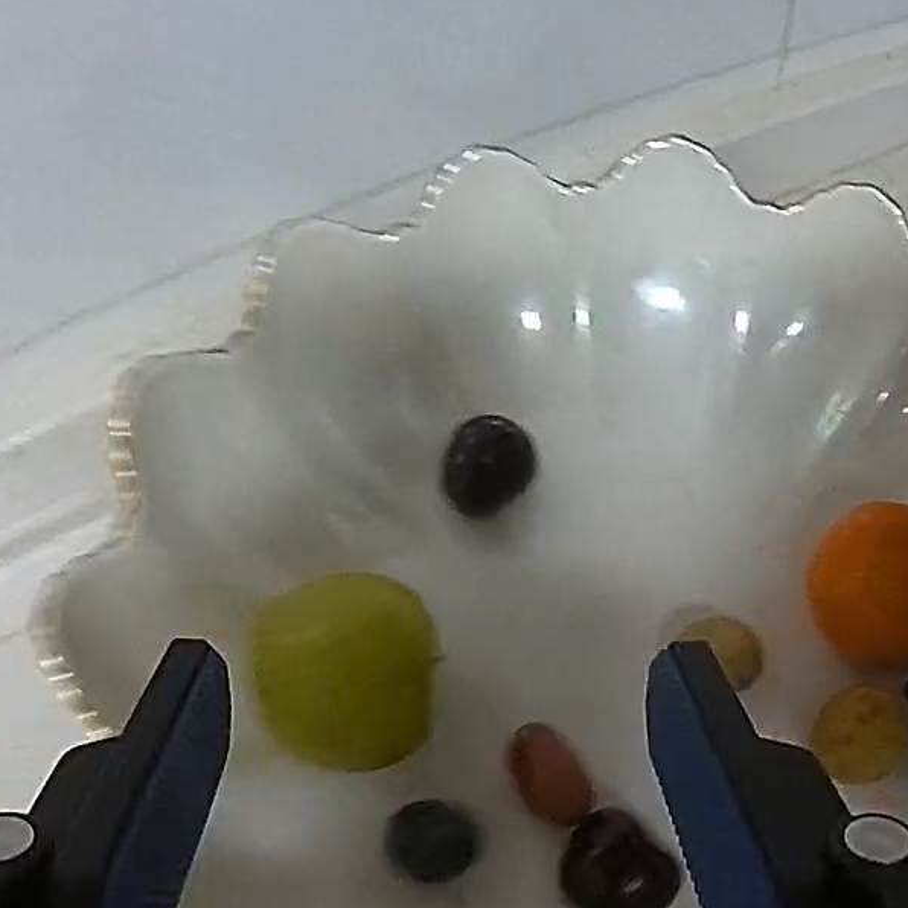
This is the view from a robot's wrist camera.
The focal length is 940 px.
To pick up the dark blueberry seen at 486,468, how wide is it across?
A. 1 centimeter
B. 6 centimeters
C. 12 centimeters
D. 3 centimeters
D
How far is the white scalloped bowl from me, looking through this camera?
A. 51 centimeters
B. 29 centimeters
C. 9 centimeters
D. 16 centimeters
B
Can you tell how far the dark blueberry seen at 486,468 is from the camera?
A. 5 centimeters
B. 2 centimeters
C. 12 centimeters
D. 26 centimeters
D
